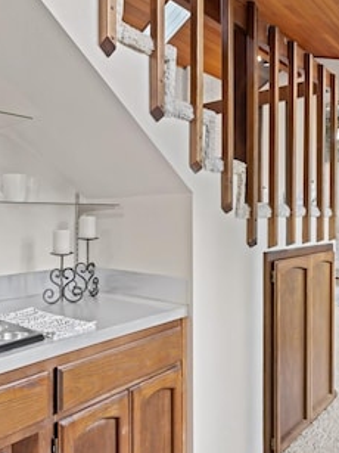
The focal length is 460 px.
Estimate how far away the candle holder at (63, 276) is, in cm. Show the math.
Edges: (62, 254), (62, 301)
Physical size ≈ 22.0 cm
Size in pixels = 301 - 254 = 47 px
Depth = focal length × physical size / size in pixels = 460 × 22.0 / 47 = 215.3 cm
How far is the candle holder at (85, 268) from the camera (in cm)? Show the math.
Edges: (82, 239), (94, 297)
Physical size ≈ 27.9 cm
Size in pixels = √((94 - 82)² + (297 - 239)²) = 59 px
Depth = focal length × physical size / size in pixels = 460 × 27.9 / 59 = 217.5 cm
